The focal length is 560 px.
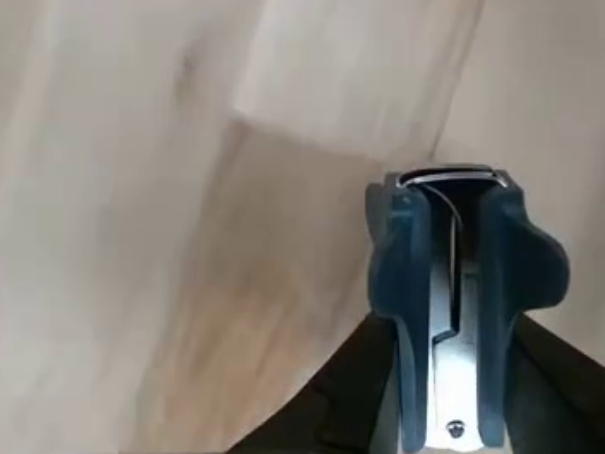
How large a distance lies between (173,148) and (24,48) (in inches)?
1.50

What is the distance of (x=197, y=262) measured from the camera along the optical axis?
0.127 m

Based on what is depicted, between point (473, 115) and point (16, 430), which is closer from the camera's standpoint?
point (473, 115)

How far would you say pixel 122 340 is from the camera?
0.131m

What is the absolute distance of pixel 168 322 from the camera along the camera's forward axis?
5.07 inches

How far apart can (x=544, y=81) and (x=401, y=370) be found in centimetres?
7.0

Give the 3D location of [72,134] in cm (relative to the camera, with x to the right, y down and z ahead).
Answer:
(-4.8, -2.0, 13.0)

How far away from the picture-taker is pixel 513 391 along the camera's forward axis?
0.272 feet

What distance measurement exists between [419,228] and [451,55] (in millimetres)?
51

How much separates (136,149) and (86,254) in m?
0.026

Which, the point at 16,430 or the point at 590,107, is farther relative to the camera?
the point at 16,430

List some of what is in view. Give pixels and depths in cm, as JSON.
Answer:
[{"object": "pale wooden desk", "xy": [101, 187], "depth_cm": 13.0}]

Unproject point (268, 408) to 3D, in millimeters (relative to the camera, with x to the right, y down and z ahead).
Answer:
(-7, 41, 126)

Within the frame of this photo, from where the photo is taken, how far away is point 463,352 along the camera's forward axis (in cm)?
9.1

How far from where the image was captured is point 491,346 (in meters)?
0.088

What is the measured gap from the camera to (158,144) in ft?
0.417

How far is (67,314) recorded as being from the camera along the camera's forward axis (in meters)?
0.132
